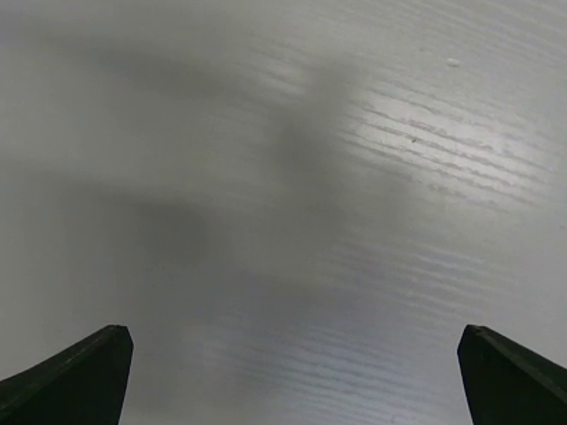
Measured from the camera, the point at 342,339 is 0.212m away.
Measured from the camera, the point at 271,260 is 0.208m away.
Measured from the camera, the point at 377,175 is 0.202m away.
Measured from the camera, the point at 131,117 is 0.203m away.
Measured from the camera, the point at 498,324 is 0.208m away.
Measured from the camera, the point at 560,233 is 0.201m away.
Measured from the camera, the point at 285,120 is 0.200m away.
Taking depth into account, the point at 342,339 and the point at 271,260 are 0.041m apart.
